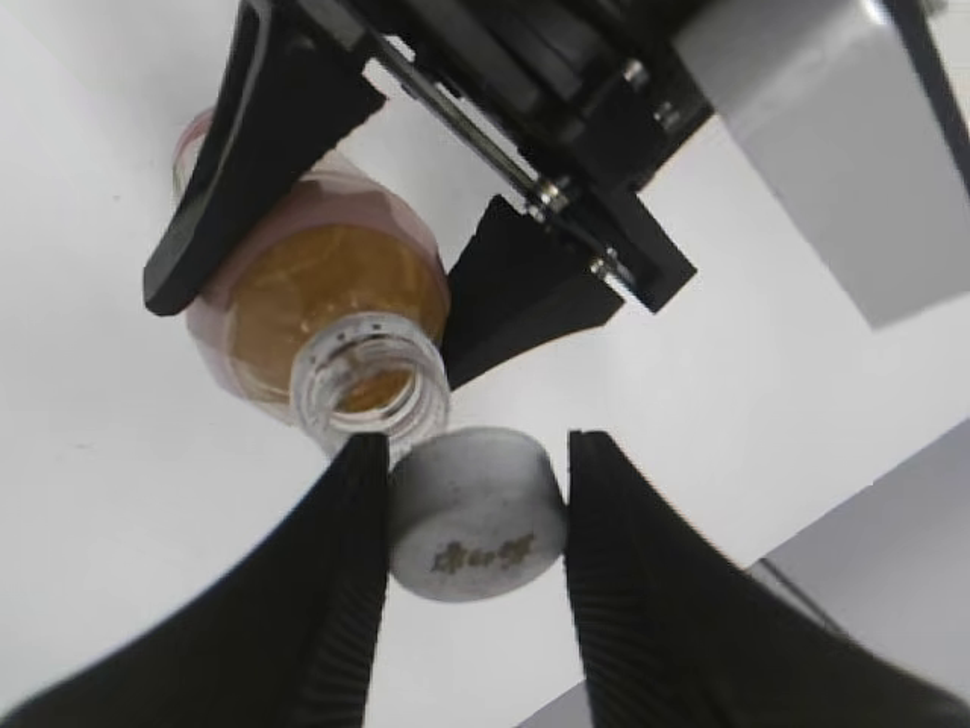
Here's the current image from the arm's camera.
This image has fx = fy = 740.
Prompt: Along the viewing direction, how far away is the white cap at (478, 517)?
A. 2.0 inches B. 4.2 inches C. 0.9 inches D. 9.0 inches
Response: B.

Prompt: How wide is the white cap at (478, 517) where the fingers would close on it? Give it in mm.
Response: 26 millimetres

